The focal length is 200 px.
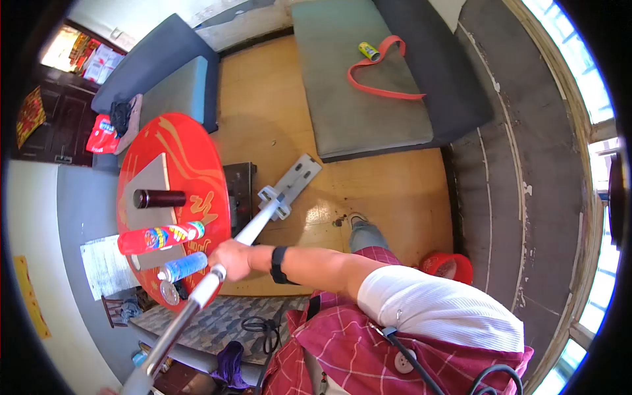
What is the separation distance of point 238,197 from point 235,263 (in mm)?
810

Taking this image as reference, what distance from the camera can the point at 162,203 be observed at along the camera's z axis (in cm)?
66.4

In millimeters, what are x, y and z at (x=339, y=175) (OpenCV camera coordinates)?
(132, -141, 1180)

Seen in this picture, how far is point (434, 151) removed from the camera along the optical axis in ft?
3.487

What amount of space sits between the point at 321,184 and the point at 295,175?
0.163 m

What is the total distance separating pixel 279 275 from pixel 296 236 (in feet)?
2.896

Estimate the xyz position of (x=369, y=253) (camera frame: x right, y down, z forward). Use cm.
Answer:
(16.0, 16.4, 58.5)

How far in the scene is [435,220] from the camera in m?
1.086

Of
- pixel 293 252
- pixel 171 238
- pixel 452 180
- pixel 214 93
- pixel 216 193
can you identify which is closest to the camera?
pixel 293 252

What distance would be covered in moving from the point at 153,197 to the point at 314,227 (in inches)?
35.71

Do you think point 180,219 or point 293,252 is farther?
point 180,219

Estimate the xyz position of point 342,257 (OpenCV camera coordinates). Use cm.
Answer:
(4.2, 9.4, 31.7)

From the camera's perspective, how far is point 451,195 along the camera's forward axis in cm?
102.8

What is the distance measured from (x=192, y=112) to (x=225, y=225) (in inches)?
36.45

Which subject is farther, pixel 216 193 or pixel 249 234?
pixel 216 193

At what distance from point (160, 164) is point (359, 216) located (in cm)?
105.8

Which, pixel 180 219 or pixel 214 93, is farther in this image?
pixel 214 93

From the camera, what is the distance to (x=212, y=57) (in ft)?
3.974

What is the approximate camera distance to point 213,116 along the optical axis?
1276 millimetres

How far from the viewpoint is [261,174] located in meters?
1.300

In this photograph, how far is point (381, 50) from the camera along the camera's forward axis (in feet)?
2.557

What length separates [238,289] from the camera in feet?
4.202

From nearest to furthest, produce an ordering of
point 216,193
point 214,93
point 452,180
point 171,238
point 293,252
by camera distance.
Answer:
1. point 293,252
2. point 171,238
3. point 216,193
4. point 452,180
5. point 214,93
